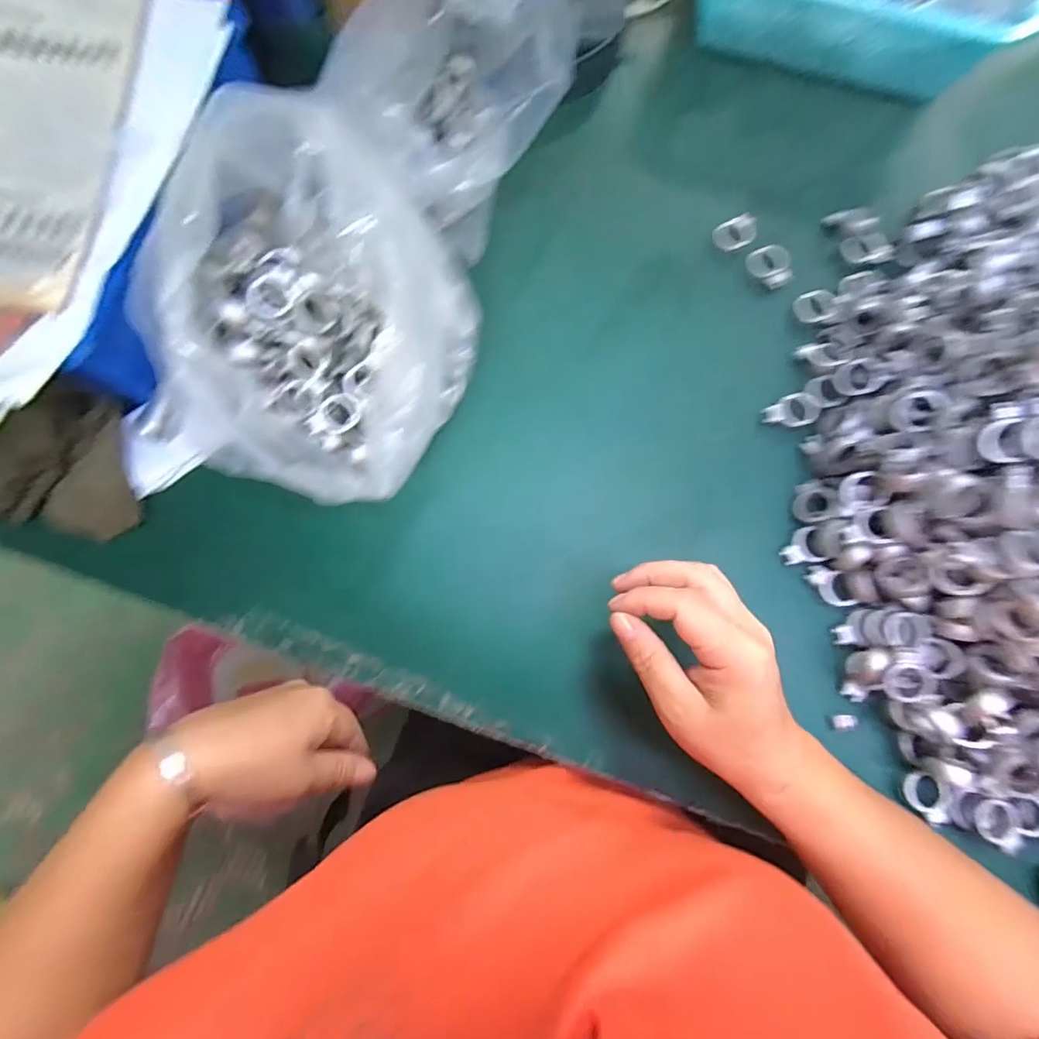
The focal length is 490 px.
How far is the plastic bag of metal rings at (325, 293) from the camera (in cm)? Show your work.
Edge pixels: (309, 92), (312, 499)
True size ≈ 26.2 cm
Apparent size = √((312 − 309)² + (499 − 92)²) = 407 px
Distance from the camera = focal length × true size / apparent size = 490 × 26.2 / 407 = 31.5 cm
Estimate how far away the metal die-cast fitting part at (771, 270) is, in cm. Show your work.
Edge pixels: (745, 267), (791, 267)
True size ≈ 3.7 cm
Apparent size = 791 − 745 = 46 px
Distance from the camera = focal length × true size / apparent size = 490 × 3.7 / 46 = 39.4 cm
